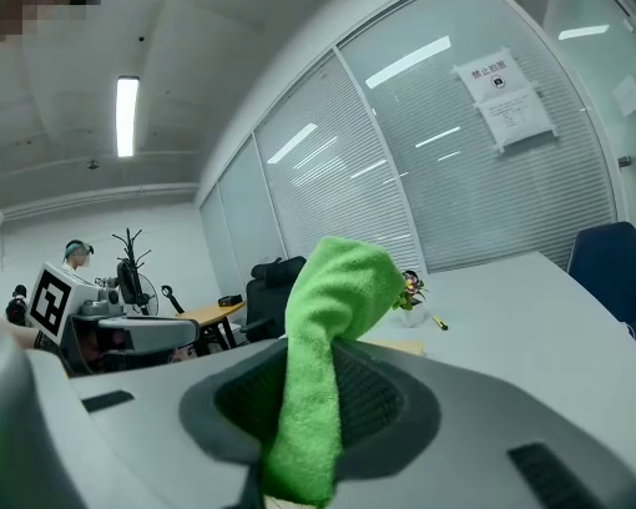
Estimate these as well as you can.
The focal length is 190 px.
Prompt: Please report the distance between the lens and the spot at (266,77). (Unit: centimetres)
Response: Approximately 134.5 cm

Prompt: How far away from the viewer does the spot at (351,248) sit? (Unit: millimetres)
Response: Approximately 127 mm

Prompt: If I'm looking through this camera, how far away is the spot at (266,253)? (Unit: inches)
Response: Approximately 74.6 in

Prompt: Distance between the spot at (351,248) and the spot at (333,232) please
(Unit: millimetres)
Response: Approximately 1185 mm

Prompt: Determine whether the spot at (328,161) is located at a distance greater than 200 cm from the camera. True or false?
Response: False

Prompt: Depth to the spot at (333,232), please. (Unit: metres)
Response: Approximately 1.299 m

